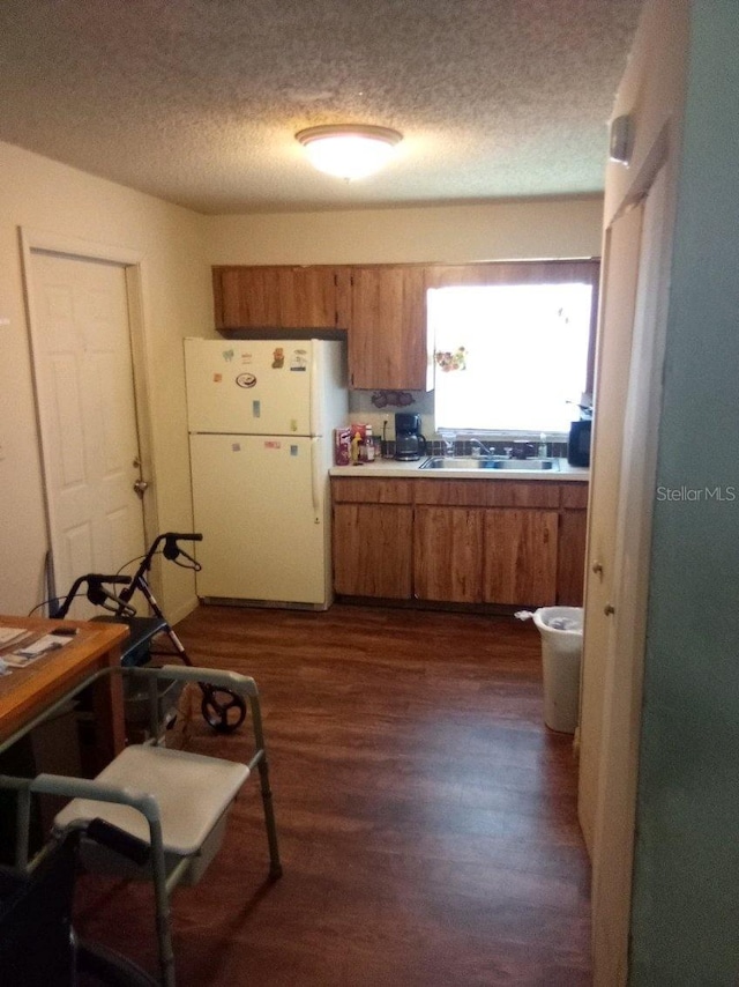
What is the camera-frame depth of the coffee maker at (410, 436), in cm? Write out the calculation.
Edge pixels: (410, 412), (410, 460)
Actual span across the line of sight ≈ 31.9 cm
Apparent span = 460 − 412 = 48 px
Focal length ≈ 710 px
Depth = focal length × actual span ÷ apparent span = 710 × 31.9 ÷ 48 = 471.9 cm
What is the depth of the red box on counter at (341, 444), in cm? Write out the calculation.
Edge pixels: (342, 427), (342, 466)
Actual span across the line of sight ≈ 24.2 cm
Apparent span = 466 − 427 = 39 px
Depth = focal length × actual span ÷ apparent span = 710 × 24.2 ÷ 39 = 440.6 cm
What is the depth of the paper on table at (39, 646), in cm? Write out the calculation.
Edge pixels: (8, 662), (65, 635)
Actual span across the line of sight ≈ 18.2 cm
Apparent span = √((65 − 8)² + (662 − 635)²) = 63 px
Depth = focal length × actual span ÷ apparent span = 710 × 18.2 ÷ 63 = 205.1 cm
